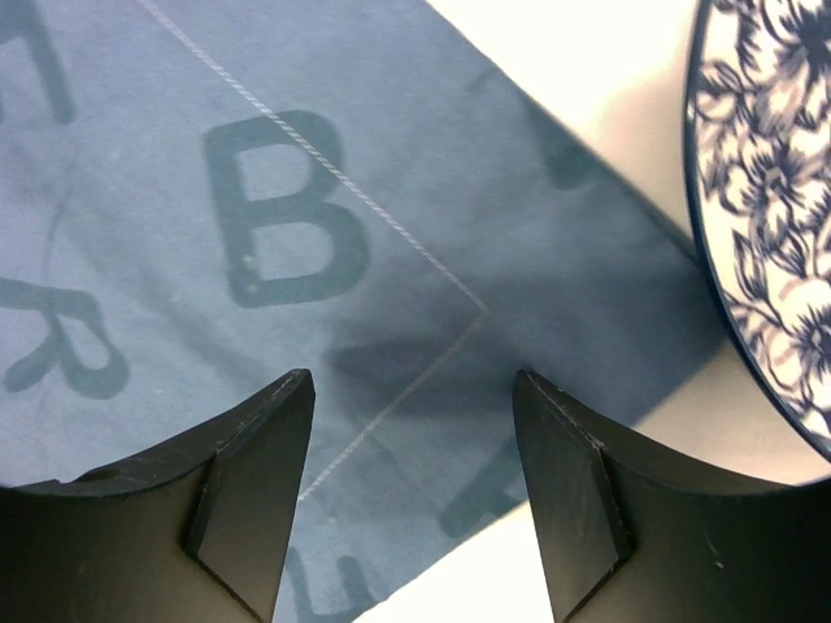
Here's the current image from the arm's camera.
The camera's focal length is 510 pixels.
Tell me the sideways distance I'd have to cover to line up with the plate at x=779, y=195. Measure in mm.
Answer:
right by 81 millimetres
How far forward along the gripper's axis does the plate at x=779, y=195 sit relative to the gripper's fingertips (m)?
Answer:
0.010 metres
